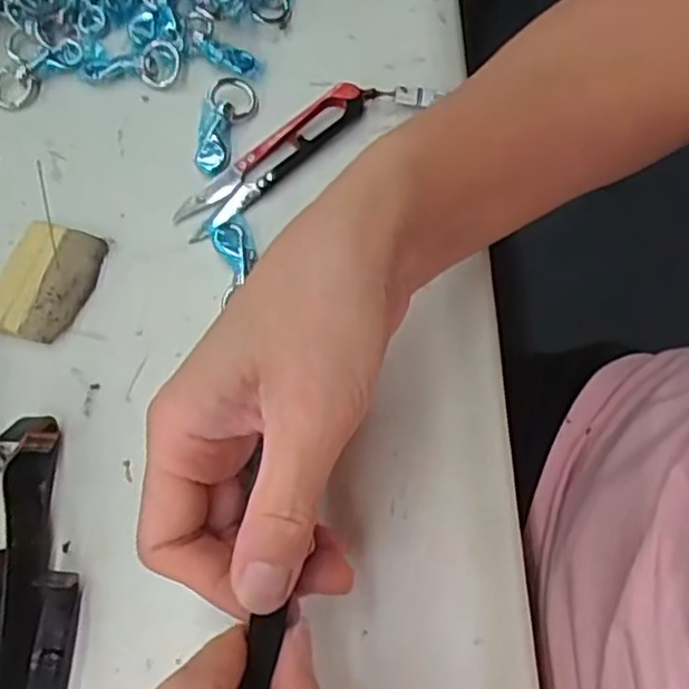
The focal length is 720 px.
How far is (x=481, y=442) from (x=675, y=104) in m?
0.155

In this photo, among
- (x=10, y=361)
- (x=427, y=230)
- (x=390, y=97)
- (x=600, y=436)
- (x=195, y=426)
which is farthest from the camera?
(x=600, y=436)

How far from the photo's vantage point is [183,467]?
0.216 m

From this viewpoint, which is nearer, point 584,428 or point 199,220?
point 199,220

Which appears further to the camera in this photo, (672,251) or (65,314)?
(672,251)

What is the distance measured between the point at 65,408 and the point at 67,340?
0.103 ft

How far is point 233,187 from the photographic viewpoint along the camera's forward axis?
13.17 inches

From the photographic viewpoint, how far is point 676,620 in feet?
0.984

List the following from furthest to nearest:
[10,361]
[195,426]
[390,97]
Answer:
[390,97] → [10,361] → [195,426]

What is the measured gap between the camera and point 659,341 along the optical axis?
466 millimetres

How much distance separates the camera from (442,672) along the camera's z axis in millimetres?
255

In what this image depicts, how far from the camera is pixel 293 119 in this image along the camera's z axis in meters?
0.347

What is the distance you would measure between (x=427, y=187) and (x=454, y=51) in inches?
6.41

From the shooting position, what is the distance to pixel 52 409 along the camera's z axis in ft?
0.978

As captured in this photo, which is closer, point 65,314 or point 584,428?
point 65,314

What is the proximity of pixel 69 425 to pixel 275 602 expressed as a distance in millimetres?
132

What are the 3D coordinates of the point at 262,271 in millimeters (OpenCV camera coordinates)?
(-25, -22, 218)

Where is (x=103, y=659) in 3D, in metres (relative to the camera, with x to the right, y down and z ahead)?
(-0.087, 0.113, 0.260)

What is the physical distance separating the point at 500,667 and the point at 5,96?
0.348 m

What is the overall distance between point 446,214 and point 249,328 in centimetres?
8.3

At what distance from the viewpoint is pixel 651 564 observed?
0.322m

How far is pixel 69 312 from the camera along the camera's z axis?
1.031 ft

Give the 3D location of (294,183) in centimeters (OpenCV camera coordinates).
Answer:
(-2.3, -7.5, 33.8)
